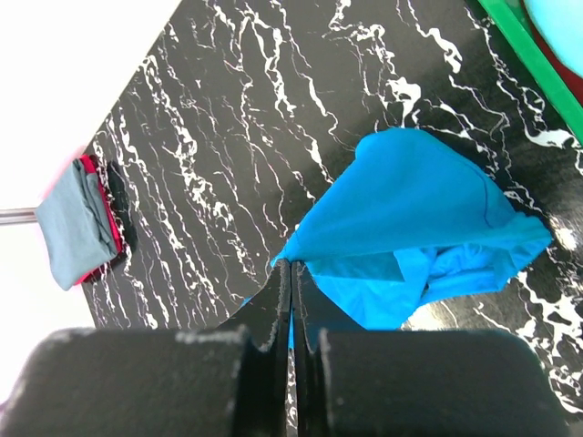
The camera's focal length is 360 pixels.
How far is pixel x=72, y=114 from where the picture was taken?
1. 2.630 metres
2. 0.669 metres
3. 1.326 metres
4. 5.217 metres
2
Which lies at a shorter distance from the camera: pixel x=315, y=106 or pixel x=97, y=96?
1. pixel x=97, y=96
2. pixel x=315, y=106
2
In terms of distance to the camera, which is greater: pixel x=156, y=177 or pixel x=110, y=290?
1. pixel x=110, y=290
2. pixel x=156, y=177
1
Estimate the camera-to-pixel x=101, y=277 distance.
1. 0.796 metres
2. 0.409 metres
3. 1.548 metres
1
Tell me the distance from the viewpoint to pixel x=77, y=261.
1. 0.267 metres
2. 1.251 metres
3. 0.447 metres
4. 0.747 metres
4
